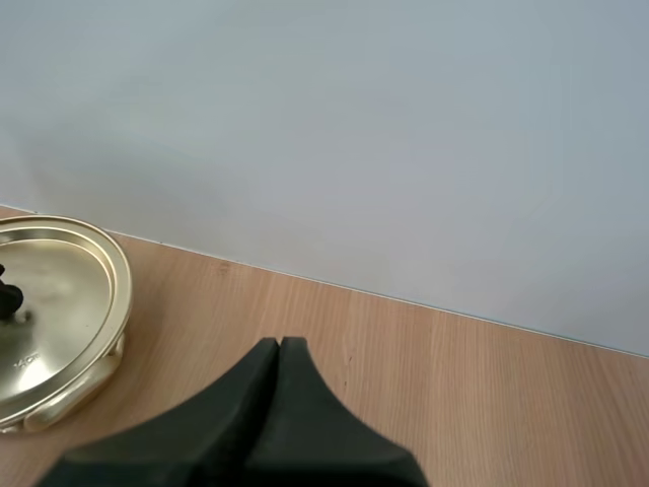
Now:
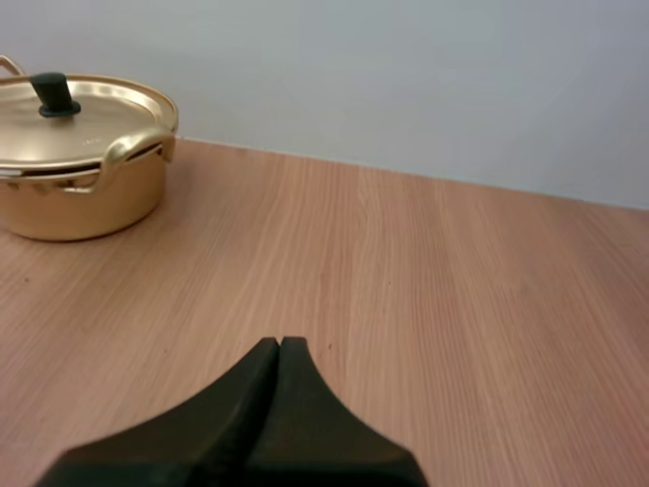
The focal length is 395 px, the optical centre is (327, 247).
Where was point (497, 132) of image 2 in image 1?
[510, 284]
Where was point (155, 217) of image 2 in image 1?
[116, 387]
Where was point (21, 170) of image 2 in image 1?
out of view
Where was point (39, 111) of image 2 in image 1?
out of view
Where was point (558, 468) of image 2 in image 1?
out of view
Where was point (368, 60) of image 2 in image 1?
[360, 207]
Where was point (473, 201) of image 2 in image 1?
[472, 348]
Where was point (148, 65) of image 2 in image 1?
[119, 182]
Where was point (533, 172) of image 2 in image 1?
[550, 320]
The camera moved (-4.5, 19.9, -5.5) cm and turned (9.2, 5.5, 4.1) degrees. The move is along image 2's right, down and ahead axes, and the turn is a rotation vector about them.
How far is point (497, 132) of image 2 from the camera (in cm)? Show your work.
In image 1: (510, 284)
Lens distortion: small
With the camera's turn undone = (510, 284) rotated by (-9.2, -5.5, -4.1) degrees = (474, 335)
Parallax in y = 335 - 132 = 203 px
Pixels from centre = 335 - 247 = 88 px
Depth = (focal length × move down - pixels from centre × move ahead) / parallax = (395 × 19.9 - 88 × (-5.5)) / 203 = (7860.5 - (-484)) / 203 = 8344.5 / 203 = 41.1 cm
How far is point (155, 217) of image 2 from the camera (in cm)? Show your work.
In image 1: (116, 387)
Lens distortion: small
With the camera's turn undone = (116, 387) rotated by (-9.2, -5.5, -4.1) degrees = (59, 494)
Parallax in y = 494 - 217 = 277 px
Pixels from centre = 494 - 247 = 247 px
Depth = (focal length × move down - pixels from centre × move ahead) / parallax = (395 × 19.9 - 247 × (-5.5)) / 277 = (7860.5 - (-1358.5)) / 277 = 9219 / 277 = 33.3 cm
